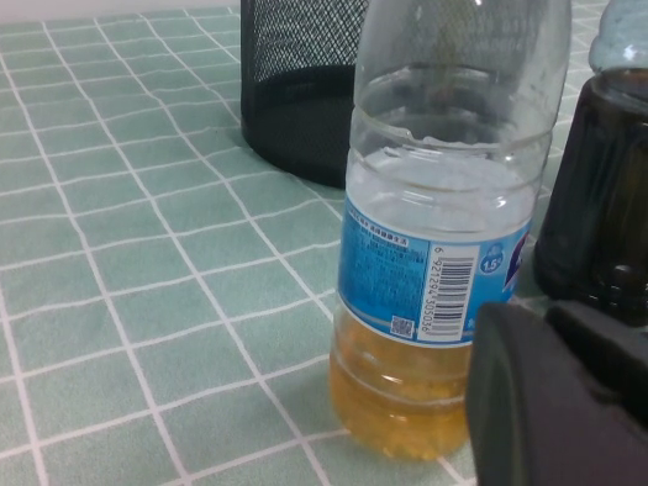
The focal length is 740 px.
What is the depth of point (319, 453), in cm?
29.1
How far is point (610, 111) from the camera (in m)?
0.319
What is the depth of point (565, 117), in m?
0.557
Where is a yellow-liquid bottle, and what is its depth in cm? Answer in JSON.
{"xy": [452, 204], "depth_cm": 22.7}
